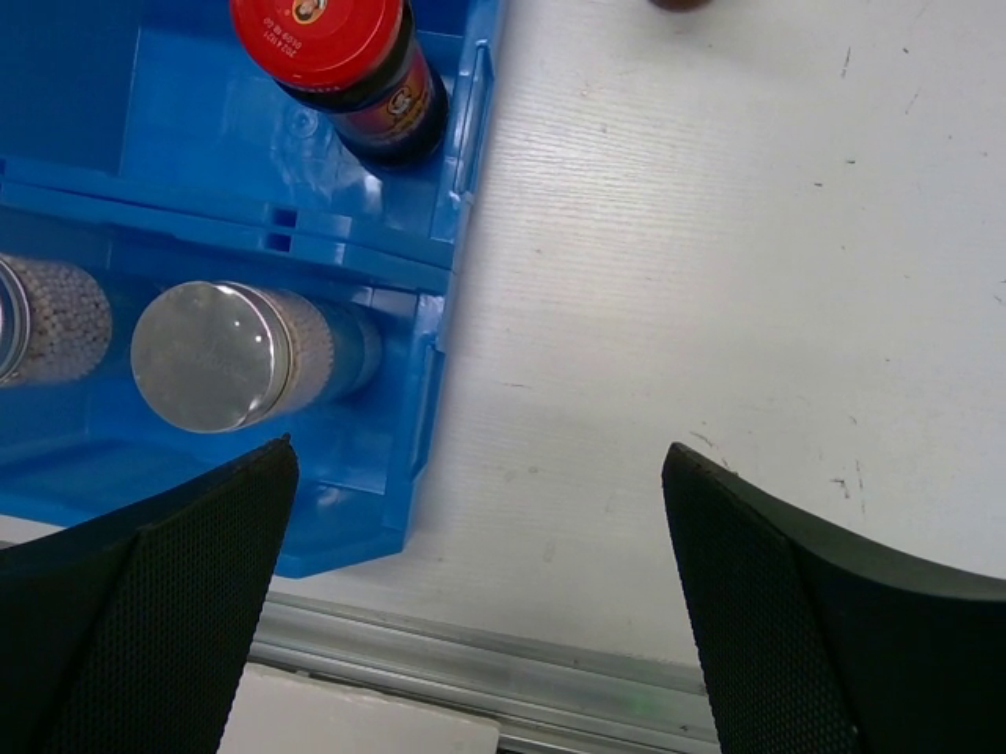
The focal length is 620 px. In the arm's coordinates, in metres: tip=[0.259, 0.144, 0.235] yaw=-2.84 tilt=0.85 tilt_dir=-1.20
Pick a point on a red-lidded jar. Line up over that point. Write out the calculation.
Red-lidded jar: pixel (348, 58)
Where the gripper would land: (524, 397)
Offset right in the image ≈ -0.060 m
Offset up in the image ≈ 0.137 m
Image right, in the arm's axes = (cos(yaw), sin(yaw)) = (cos(-2.84), sin(-2.84)) = (-0.955, -0.297)
Image up, in the arm's axes = (-sin(yaw), cos(yaw)) = (0.297, -0.955)
Move = offset right * image right + offset up * image up = -0.060 * (-0.955, -0.297) + 0.137 * (0.297, -0.955) = (0.098, -0.113) m
New position = tip + move = (0.259, 0.144) + (0.098, -0.113) = (0.357, 0.031) m
Distance to move = sqrt(0.098^2 + (-0.113)^2) = 0.150 m
Lined up already (within 0.02 m)? 0.150 >= 0.02, so no
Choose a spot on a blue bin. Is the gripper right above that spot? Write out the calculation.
Blue bin: pixel (159, 164)
Where the gripper would land: (524, 397)
Offset right in the image ≈ -0.226 m
Offset up in the image ≈ 0.143 m
Image right, in the arm's axes = (cos(yaw), sin(yaw)) = (cos(-2.84), sin(-2.84)) = (-0.955, -0.297)
Image up, in the arm's axes = (-sin(yaw), cos(yaw)) = (0.297, -0.955)
Move = offset right * image right + offset up * image up = -0.226 * (-0.955, -0.297) + 0.143 * (0.297, -0.955) = (0.258, -0.069) m
New position = tip + move = (0.259, 0.144) + (0.258, -0.069) = (0.517, 0.075) m
Distance to move = sqrt(0.258^2 + (-0.069)^2) = 0.267 m
Lined up (within 0.02 m)? 0.267 >= 0.02, so no
